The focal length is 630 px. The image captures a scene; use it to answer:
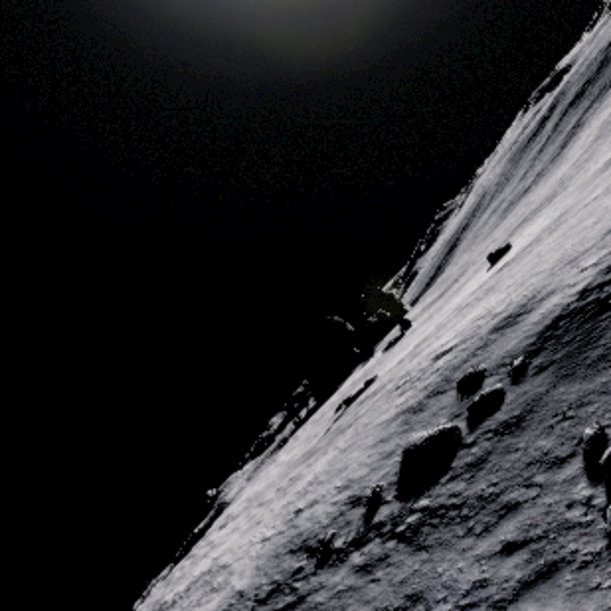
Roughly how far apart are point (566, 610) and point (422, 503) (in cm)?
604

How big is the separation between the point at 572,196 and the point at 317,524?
26.2m

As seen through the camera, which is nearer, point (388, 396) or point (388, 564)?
point (388, 564)

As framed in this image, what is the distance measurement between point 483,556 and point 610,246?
11345 millimetres

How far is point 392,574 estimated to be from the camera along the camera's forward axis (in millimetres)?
11634

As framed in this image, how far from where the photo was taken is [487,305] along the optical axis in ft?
76.8

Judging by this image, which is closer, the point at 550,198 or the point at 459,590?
the point at 459,590

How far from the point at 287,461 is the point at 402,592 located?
2917 centimetres

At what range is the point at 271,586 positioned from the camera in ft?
53.3

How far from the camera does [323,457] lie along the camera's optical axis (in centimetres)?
2431

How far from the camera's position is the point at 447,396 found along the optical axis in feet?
58.2

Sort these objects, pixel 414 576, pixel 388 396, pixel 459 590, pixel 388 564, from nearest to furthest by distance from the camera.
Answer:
pixel 459 590 < pixel 414 576 < pixel 388 564 < pixel 388 396

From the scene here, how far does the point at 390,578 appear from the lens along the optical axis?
1156 centimetres

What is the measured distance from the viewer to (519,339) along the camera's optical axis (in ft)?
55.9

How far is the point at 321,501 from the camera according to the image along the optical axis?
1893 centimetres

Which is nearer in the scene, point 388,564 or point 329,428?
point 388,564

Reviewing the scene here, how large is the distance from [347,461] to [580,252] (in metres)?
10.1

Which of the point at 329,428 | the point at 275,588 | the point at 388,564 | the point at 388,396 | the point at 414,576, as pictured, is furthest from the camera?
the point at 329,428

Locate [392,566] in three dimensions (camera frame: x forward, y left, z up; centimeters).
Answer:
(1190, -173, -524)

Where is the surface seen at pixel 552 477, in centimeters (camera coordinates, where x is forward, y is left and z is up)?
(1026, -435, -300)

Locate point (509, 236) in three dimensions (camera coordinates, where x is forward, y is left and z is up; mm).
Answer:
(54760, -17859, 5820)

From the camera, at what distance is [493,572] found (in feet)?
30.3

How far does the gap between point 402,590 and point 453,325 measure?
17.1 m
